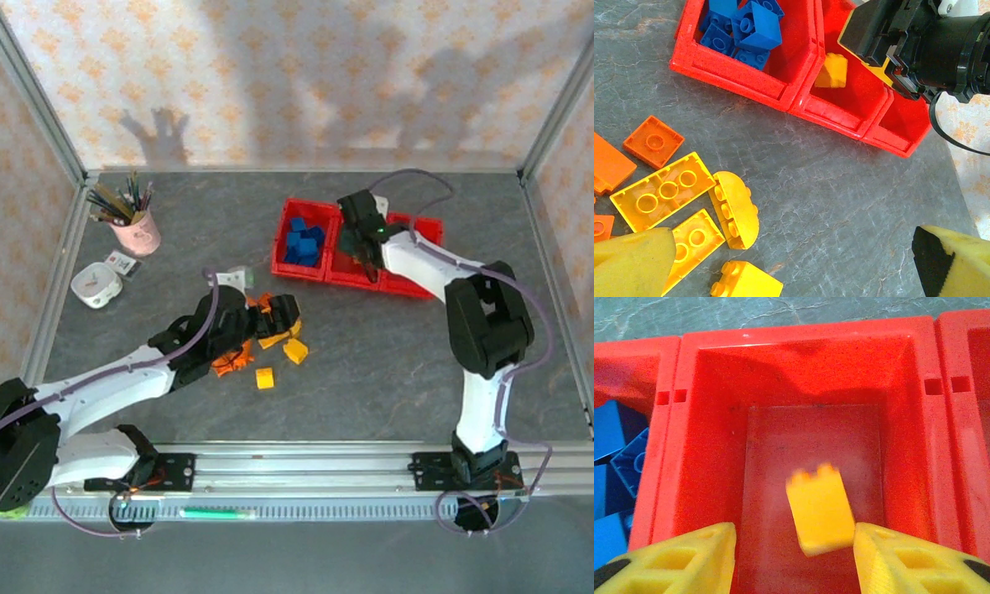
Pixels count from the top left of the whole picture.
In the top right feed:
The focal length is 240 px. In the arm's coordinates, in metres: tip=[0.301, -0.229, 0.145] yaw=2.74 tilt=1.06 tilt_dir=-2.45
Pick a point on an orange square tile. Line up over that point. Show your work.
Orange square tile: pixel (653, 141)
Going straight down, the gripper lands at: (691, 249)
Error right in the image: about -0.042 m
Error up in the image: about 0.078 m
Image right, in the arm's axes = (cos(yaw), sin(yaw)) = (cos(2.74), sin(2.74)) = (-0.920, 0.391)
Image up, in the arm's axes = (-sin(yaw), cos(yaw)) = (-0.391, -0.920)
Move = error right * image right + error up * image up = -0.042 * (-0.920, 0.391) + 0.078 * (-0.391, -0.920) = (0.008, -0.088) m
Goal = tip + move = (0.301, -0.229) + (0.008, -0.088) = (0.309, -0.317) m
Distance to move = sqrt(0.008^2 + (-0.088)^2) = 0.088 m
Lined up to begin with (within 0.02 m)? 0.088 >= 0.02, so no
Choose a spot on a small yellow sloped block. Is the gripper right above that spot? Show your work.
Small yellow sloped block: pixel (745, 281)
Going straight down, the gripper lands at: (691, 249)
Error right in the image: about 0.036 m
Error up in the image: about -0.022 m
Image right, in the arm's axes = (cos(yaw), sin(yaw)) = (cos(2.74), sin(2.74)) = (-0.920, 0.391)
Image up, in the arm's axes = (-sin(yaw), cos(yaw)) = (-0.391, -0.920)
Move = error right * image right + error up * image up = 0.036 * (-0.920, 0.391) + (-0.022) * (-0.391, -0.920) = (-0.025, 0.034) m
Goal = tip + move = (0.301, -0.229) + (-0.025, 0.034) = (0.276, -0.195) m
Distance to move = sqrt((-0.025)^2 + 0.034^2) = 0.042 m
Lined up (within 0.02 m)? 0.042 >= 0.02, so no
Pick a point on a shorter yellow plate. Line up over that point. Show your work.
Shorter yellow plate: pixel (693, 238)
Going straight down, the gripper lands at: (691, 249)
Error right in the image: about 0.001 m
Error up in the image: about 0.008 m
Image right, in the arm's axes = (cos(yaw), sin(yaw)) = (cos(2.74), sin(2.74)) = (-0.920, 0.391)
Image up, in the arm's axes = (-sin(yaw), cos(yaw)) = (-0.391, -0.920)
Move = error right * image right + error up * image up = 0.001 * (-0.920, 0.391) + 0.008 * (-0.391, -0.920) = (-0.004, -0.007) m
Goal = tip + move = (0.301, -0.229) + (-0.004, -0.007) = (0.297, -0.236) m
Distance to move = sqrt((-0.004)^2 + (-0.007)^2) = 0.008 m
Lined up to begin with (within 0.02 m)? 0.008 < 0.02, so yes
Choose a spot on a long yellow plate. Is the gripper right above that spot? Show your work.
Long yellow plate: pixel (663, 192)
Going straight down, the gripper lands at: (691, 249)
Error right in the image: about -0.029 m
Error up in the image: about 0.037 m
Image right, in the arm's axes = (cos(yaw), sin(yaw)) = (cos(2.74), sin(2.74)) = (-0.920, 0.391)
Image up, in the arm's axes = (-sin(yaw), cos(yaw)) = (-0.391, -0.920)
Move = error right * image right + error up * image up = -0.029 * (-0.920, 0.391) + 0.037 * (-0.391, -0.920) = (0.012, -0.045) m
Goal = tip + move = (0.301, -0.229) + (0.012, -0.045) = (0.313, -0.274) m
Distance to move = sqrt(0.012^2 + (-0.045)^2) = 0.047 m
Lined up (within 0.02 m)? 0.047 >= 0.02, so no
